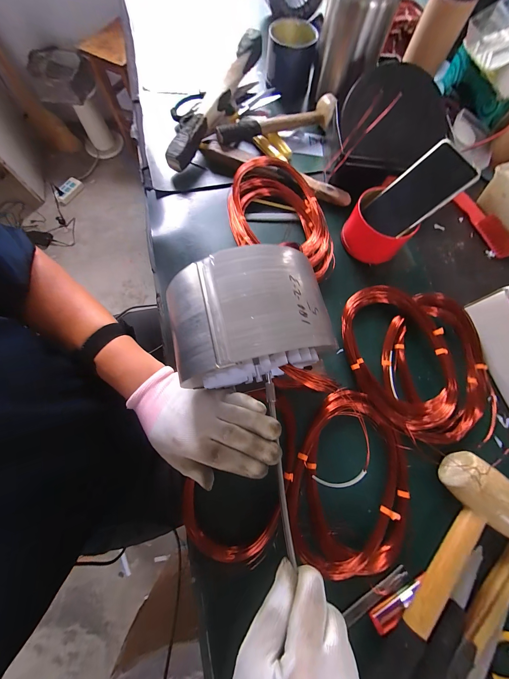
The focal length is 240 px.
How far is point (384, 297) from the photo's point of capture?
38.7 cm

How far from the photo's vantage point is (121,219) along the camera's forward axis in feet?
4.484

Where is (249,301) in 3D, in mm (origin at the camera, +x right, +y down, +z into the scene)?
(-3, -28, 174)

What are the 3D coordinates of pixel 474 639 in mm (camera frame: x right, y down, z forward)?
(249, 339, 269)

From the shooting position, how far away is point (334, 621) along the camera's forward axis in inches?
7.01

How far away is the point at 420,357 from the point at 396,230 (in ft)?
0.678

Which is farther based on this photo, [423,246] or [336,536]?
[423,246]

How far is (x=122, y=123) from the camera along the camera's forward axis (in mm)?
1373

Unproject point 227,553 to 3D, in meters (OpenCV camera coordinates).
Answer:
(-0.032, 0.253, 0.281)

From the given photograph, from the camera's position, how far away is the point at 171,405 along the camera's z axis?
261 mm

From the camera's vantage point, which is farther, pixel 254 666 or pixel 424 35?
pixel 424 35

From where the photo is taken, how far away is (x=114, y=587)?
909 millimetres

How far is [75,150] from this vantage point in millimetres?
1540

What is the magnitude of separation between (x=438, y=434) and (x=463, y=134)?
620 millimetres

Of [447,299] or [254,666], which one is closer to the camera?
[254,666]

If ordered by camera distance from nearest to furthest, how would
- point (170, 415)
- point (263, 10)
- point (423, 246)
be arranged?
point (170, 415) < point (423, 246) < point (263, 10)

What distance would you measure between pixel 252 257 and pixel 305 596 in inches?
10.03

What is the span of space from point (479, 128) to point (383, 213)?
39.7 cm

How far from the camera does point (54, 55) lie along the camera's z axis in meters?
1.216

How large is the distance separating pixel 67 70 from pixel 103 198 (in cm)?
59.5

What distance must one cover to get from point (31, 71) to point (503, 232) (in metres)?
2.004

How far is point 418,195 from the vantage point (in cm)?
36.5

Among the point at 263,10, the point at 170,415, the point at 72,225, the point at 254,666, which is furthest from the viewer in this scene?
the point at 72,225
